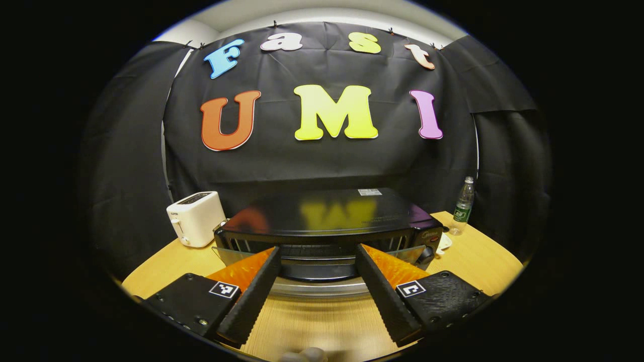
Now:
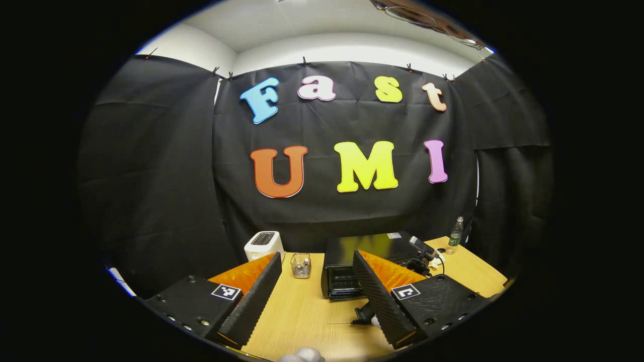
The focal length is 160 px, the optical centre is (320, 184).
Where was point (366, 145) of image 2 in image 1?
[334, 88]
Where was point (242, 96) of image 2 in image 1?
[206, 58]
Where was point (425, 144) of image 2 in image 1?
[412, 93]
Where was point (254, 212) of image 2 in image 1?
[198, 171]
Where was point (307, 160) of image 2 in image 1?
[259, 105]
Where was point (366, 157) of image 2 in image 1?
[334, 100]
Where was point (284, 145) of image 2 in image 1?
[236, 92]
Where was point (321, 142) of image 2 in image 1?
[279, 86]
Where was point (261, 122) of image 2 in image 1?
[218, 76]
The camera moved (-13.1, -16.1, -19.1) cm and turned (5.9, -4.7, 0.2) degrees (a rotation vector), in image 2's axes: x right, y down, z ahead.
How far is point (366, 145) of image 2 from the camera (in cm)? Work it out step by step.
Match in image 1: (334, 88)
Lens distortion: too large to triangulate
Estimated depth ≈ 76.5 cm
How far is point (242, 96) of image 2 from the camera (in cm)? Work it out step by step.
Match in image 1: (206, 58)
Lens distortion: too large to triangulate
Estimated depth ≈ 75.2 cm
